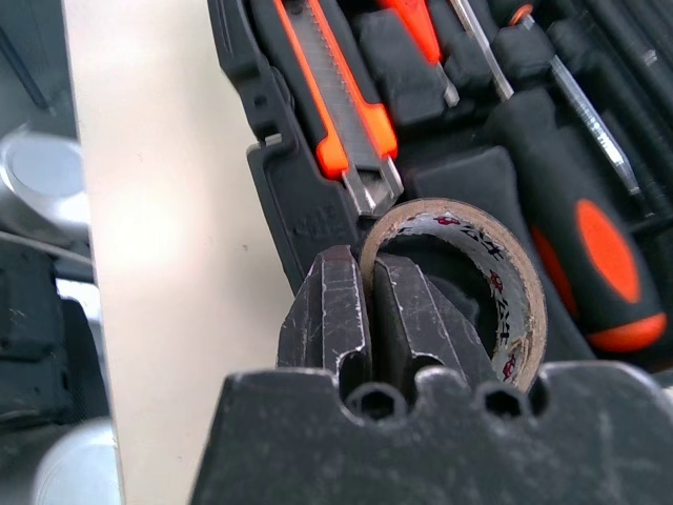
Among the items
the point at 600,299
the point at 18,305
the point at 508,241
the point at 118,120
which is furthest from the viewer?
the point at 18,305

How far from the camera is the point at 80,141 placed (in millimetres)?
184

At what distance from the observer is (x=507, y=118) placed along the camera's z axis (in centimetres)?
14.8

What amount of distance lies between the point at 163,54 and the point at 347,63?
0.097m

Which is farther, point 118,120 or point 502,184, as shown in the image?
point 118,120

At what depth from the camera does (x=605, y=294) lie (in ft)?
0.407

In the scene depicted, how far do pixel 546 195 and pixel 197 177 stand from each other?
0.432 ft

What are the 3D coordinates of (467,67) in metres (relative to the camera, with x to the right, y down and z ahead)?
(0.049, -0.067, 0.156)

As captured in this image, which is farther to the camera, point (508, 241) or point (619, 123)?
point (619, 123)

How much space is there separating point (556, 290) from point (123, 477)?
154 millimetres

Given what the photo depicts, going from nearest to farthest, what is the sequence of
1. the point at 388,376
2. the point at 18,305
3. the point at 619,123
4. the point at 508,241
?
the point at 388,376 → the point at 508,241 → the point at 619,123 → the point at 18,305

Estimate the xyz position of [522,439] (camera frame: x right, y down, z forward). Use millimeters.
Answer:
(20, 20, 44)

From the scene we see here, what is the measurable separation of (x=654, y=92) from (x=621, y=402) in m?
0.144

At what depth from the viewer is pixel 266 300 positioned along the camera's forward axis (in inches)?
6.09

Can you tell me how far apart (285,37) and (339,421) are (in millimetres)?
156

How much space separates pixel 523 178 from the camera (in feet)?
0.462

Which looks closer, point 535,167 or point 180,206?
point 535,167

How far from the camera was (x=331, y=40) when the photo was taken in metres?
0.163

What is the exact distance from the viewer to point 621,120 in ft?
0.499

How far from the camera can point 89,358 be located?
0.287 metres

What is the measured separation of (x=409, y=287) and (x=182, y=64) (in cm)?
17.2

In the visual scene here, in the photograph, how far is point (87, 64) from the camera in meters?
0.198

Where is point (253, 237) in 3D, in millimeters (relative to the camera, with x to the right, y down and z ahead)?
(-31, -4, 163)
